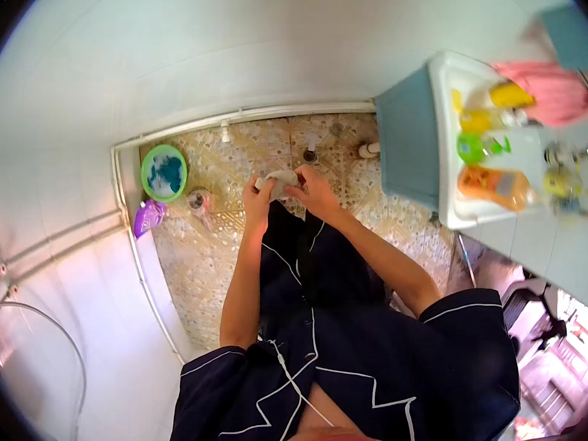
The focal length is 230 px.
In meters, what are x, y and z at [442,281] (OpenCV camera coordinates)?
(1.145, 0.483, 1.425)

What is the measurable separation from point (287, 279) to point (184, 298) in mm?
1316

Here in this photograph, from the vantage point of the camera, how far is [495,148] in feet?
1.140

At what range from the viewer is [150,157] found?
1.123 meters

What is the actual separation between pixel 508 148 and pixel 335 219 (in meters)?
0.445

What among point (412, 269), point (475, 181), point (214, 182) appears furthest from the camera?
point (214, 182)

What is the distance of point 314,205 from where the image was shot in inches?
18.35

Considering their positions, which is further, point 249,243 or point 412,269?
point 249,243

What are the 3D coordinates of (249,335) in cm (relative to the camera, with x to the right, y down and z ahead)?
(-8.7, 21.8, 38.4)

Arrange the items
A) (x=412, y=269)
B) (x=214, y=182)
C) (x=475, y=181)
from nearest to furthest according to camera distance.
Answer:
1. (x=412, y=269)
2. (x=475, y=181)
3. (x=214, y=182)

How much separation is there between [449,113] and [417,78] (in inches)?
6.87

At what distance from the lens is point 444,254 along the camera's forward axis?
135.7 cm

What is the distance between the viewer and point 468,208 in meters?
0.467

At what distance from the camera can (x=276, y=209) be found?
82.0 cm

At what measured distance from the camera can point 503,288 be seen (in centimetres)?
136.6

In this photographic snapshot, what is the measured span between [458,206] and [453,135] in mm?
187

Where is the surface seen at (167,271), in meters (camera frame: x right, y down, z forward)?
(-0.913, 0.370, 1.412)

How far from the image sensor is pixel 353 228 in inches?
17.25

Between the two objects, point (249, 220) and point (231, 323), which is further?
point (249, 220)

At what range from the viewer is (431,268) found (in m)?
1.407

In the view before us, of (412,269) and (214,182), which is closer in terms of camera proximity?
(412,269)

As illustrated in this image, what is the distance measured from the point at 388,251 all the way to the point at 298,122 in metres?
1.031

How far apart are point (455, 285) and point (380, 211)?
3.025 feet
